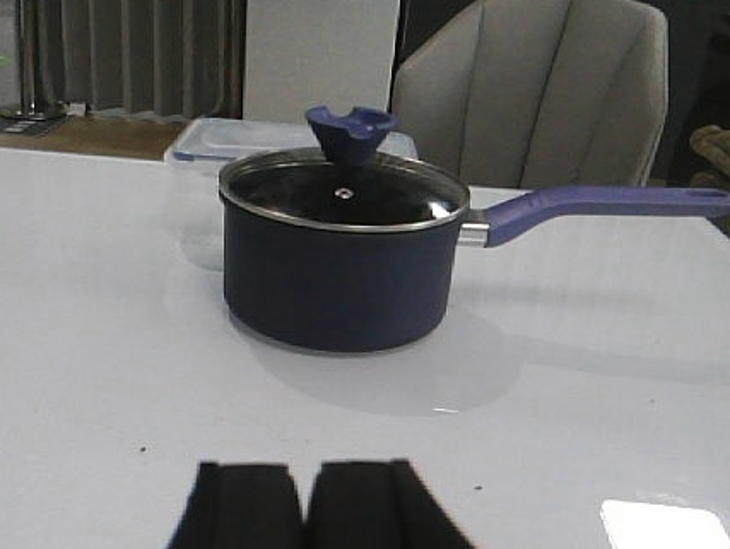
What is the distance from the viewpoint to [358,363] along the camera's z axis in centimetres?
54.0

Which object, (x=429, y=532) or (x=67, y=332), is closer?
(x=429, y=532)

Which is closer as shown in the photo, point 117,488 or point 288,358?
point 117,488

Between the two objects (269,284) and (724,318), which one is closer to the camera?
(269,284)

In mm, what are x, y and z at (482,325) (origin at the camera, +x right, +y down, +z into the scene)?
(84, 37, 614)

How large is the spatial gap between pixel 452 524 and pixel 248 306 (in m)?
0.47

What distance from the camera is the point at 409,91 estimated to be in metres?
1.59

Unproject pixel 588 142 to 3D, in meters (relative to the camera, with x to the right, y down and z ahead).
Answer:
(0.410, -0.242, 1.611)

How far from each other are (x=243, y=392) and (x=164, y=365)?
0.188ft

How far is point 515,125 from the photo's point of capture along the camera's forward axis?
1.65m

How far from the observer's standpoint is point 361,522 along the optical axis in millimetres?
100

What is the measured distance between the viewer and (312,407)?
1.587ft

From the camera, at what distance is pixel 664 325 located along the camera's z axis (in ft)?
2.12

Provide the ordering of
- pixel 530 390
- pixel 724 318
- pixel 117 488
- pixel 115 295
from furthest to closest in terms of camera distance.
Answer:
pixel 724 318 → pixel 115 295 → pixel 530 390 → pixel 117 488

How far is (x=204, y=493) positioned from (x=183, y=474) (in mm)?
327

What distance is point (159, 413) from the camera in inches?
18.20

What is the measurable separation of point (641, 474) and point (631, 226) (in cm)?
43.8

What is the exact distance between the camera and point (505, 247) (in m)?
0.77

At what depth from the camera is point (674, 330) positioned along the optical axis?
2.096 ft

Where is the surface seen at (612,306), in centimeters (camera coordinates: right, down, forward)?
(18.9, 2.5, 66.8)

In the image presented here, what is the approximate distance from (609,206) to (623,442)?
177mm

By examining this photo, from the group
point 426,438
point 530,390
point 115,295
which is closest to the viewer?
point 426,438

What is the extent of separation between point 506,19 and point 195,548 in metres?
1.63
